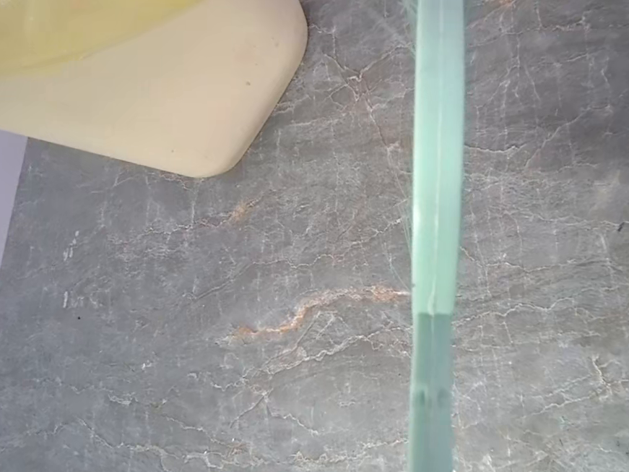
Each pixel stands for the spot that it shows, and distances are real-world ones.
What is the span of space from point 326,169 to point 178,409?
243mm

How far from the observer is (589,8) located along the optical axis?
10.96 inches

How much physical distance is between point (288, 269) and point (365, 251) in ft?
0.249

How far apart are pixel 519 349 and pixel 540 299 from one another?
3.1 cm

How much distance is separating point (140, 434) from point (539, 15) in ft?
1.559

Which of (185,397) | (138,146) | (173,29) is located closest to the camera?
(173,29)

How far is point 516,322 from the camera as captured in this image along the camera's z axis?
0.920ft

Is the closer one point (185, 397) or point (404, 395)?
point (404, 395)

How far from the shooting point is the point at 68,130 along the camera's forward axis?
369mm

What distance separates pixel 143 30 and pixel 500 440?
32.3cm

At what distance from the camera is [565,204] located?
10.68 inches

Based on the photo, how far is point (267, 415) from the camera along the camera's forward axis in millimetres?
400

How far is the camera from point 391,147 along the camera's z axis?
1.184 ft

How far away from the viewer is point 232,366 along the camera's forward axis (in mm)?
433

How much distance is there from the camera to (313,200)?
15.86 inches

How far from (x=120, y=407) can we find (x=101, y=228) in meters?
0.181

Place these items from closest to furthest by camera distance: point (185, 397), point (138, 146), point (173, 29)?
point (173, 29)
point (138, 146)
point (185, 397)

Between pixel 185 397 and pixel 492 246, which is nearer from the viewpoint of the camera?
pixel 492 246

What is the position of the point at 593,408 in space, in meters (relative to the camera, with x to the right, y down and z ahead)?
(0.157, 0.091, 0.245)

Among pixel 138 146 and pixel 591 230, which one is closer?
pixel 591 230

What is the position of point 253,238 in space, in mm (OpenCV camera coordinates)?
(-46, 2, 439)

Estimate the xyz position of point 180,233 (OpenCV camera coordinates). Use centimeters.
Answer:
(-12.0, -0.2, 50.4)

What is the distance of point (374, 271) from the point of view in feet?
1.162
